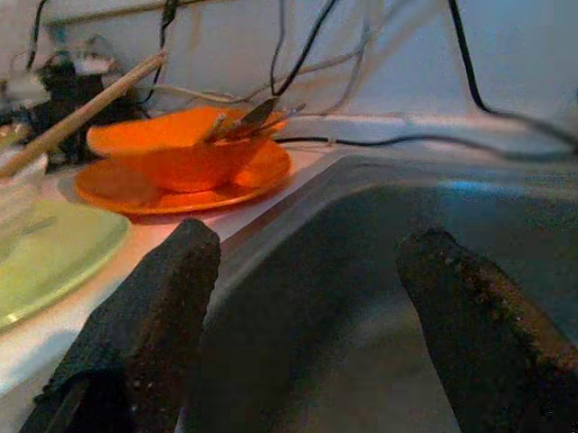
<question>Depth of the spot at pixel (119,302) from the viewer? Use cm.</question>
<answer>About 7 centimetres.</answer>
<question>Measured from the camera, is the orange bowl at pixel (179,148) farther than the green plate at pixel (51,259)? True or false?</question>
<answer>True.</answer>
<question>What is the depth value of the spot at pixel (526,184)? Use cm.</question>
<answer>About 34 centimetres.</answer>
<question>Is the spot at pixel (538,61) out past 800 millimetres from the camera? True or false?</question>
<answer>False.</answer>
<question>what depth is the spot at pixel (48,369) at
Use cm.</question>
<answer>About 17 centimetres.</answer>
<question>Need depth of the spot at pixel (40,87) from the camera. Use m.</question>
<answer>About 0.58 metres.</answer>
